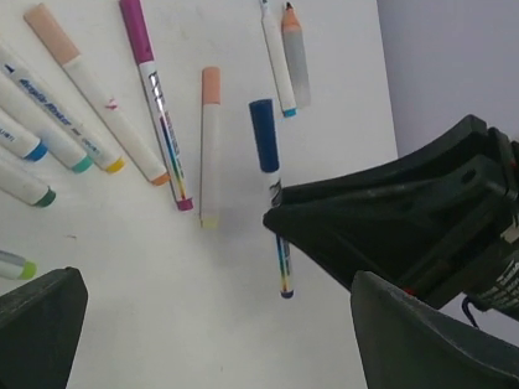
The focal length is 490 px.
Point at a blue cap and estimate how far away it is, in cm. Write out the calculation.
Pixel: (263, 115)
Edges: (260, 101), (268, 171)
Apparent span = √((268 - 260)² + (171 - 101)²) = 70 px
Real span ≈ 3.7 cm
Depth = focal length × real span / apparent span = 490 × 3.7 / 70 = 25.9 cm
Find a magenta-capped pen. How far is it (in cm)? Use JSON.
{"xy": [130, 3], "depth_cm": 30.0}
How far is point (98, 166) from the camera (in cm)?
28.0
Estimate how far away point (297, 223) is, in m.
0.272
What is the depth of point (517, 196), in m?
0.217
